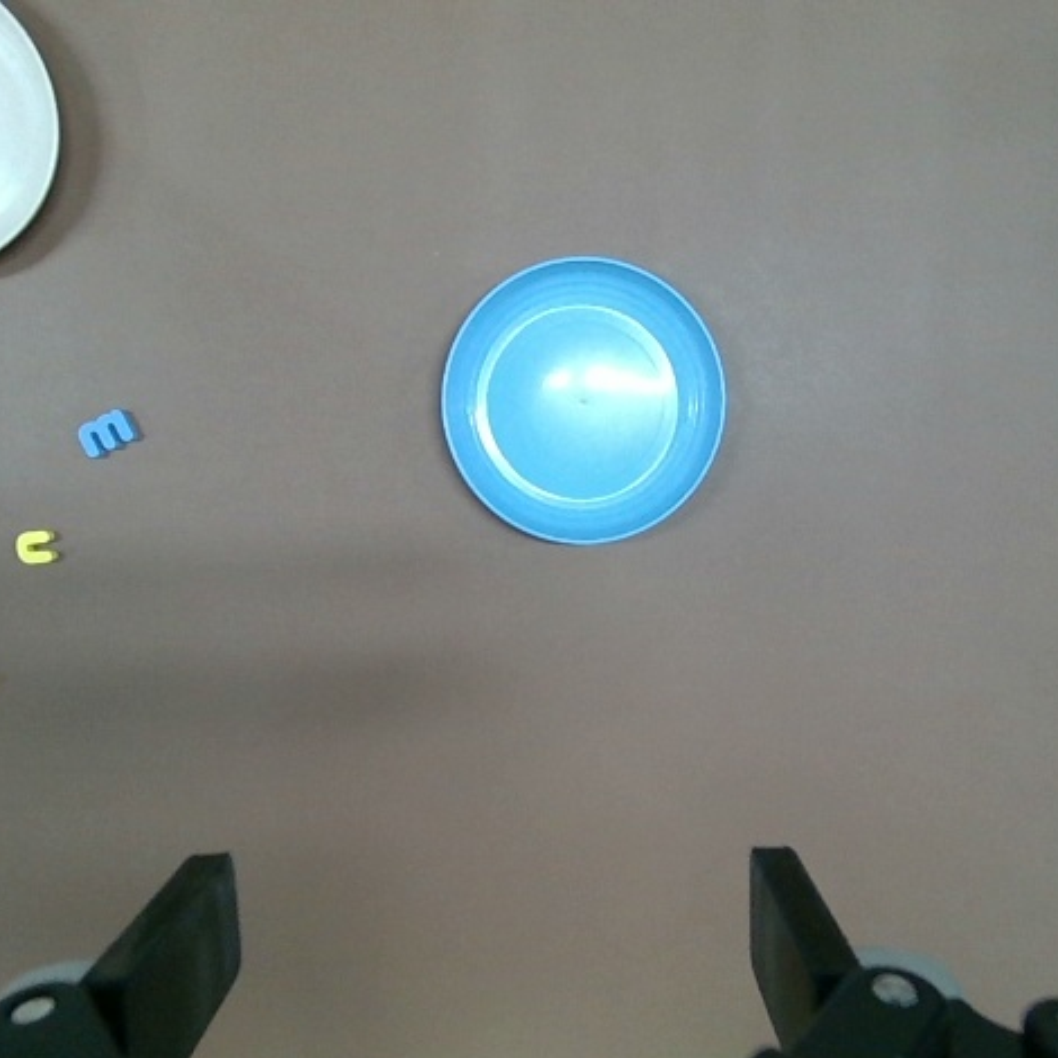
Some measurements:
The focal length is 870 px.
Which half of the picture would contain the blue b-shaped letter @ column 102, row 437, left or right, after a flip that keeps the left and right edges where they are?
left
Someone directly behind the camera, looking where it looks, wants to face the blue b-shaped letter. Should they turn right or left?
left
